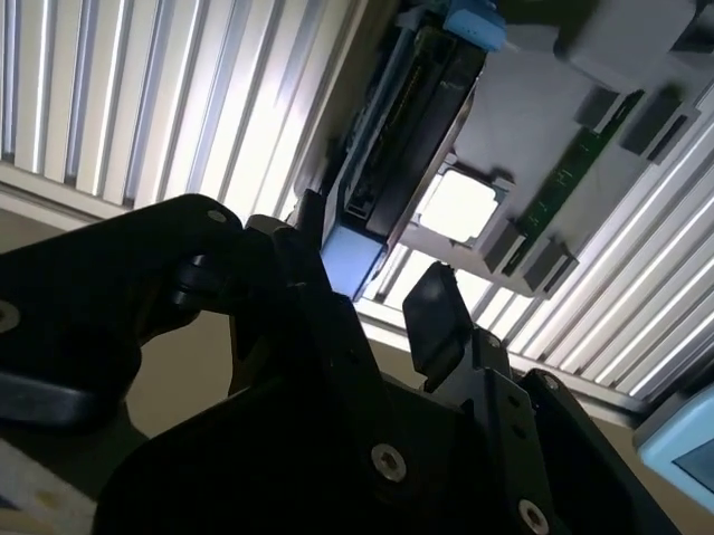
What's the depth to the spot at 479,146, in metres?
approximately 0.286 m
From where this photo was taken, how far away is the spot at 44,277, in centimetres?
approximately 6.8 cm
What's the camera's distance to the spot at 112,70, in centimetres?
approximately 27.2 cm
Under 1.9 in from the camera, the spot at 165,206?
no
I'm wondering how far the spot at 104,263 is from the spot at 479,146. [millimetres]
approximately 256 mm
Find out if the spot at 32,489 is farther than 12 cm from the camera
no
